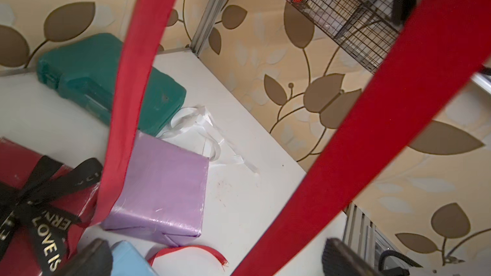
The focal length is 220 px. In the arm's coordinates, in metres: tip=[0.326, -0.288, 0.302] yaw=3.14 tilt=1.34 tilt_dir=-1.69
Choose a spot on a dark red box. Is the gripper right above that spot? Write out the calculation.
Dark red box: at (7, 165)
Where the gripper would land: below the image
Gap right in the image ≈ -0.172 m
Gap up in the image ≈ 0.125 m
Image right, in the arm's axes = (cos(yaw), sin(yaw)) = (cos(3.14), sin(3.14)) = (-1.000, 0.002)
Image up, in the arm's axes = (-sin(yaw), cos(yaw)) = (-0.002, -1.000)
Move = gap right × image right + gap up × image up = -0.172 × (-1.000, 0.002) + 0.125 × (-0.002, -1.000) = (0.172, -0.125) m
New position = tip + move = (0.326, -0.288) + (0.172, -0.125) = (0.498, -0.413) m
Length of the move = √(0.172² + (-0.125)²) = 0.213 m
Lined up (within 0.02 m)? 0.213 ≥ 0.02, so no
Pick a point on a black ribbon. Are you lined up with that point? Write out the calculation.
Black ribbon: at (7, 218)
Where the gripper would land: below the image
Gap right in the image ≈ -0.138 m
Gap up in the image ≈ 0.069 m
Image right, in the arm's axes = (cos(yaw), sin(yaw)) = (cos(3.14), sin(3.14)) = (-1.000, 0.002)
Image up, in the arm's axes = (-sin(yaw), cos(yaw)) = (-0.002, -1.000)
Move = gap right × image right + gap up × image up = -0.138 × (-1.000, 0.002) + 0.069 × (-0.002, -1.000) = (0.138, -0.069) m
New position = tip + move = (0.326, -0.288) + (0.138, -0.069) = (0.464, -0.357) m
Length of the move = √(0.138² + (-0.069)²) = 0.154 m
Lined up (within 0.02 m)? 0.154 ≥ 0.02, so no
